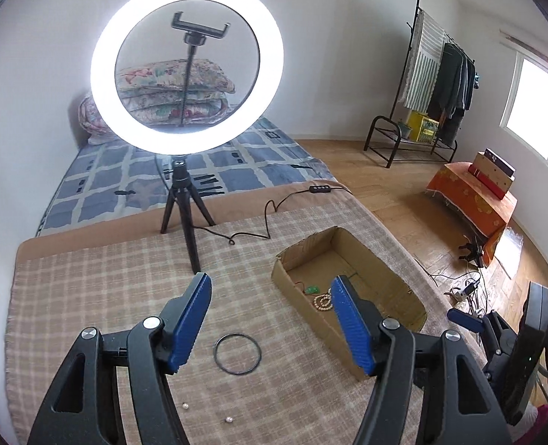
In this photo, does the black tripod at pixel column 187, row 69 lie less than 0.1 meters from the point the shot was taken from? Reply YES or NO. NO.
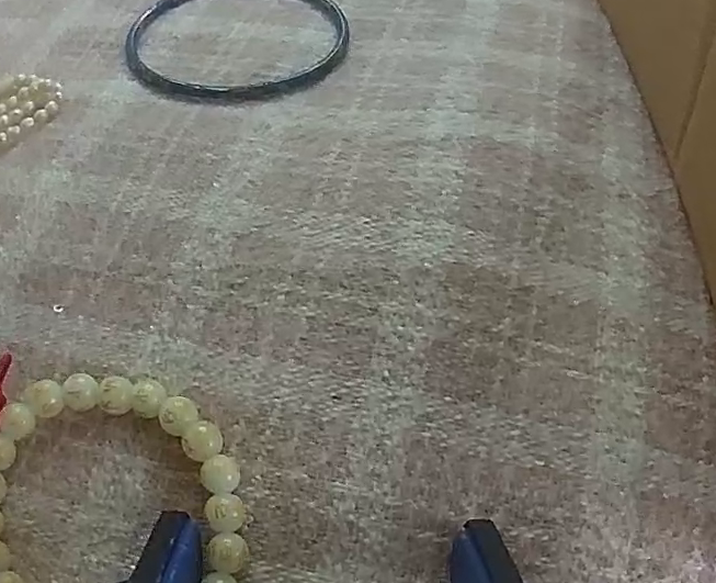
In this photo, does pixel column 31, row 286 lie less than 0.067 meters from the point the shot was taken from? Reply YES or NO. NO.
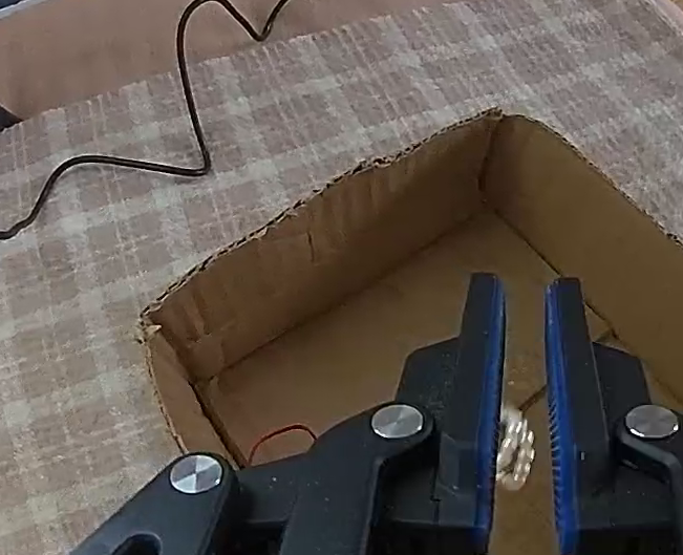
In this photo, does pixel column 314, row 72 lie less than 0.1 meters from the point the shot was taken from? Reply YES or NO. NO.
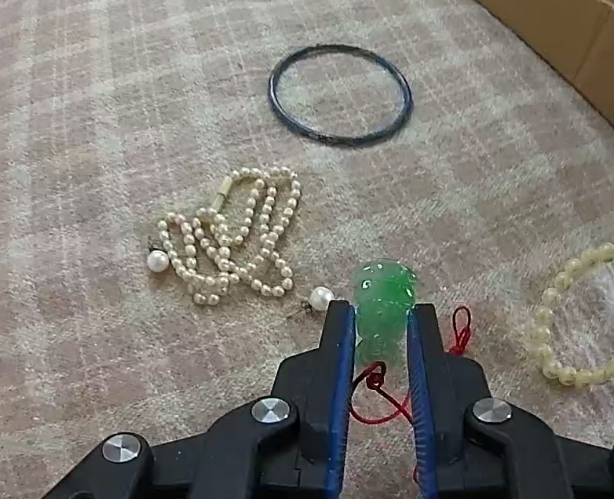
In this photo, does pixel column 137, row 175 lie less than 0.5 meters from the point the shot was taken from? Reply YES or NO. YES.
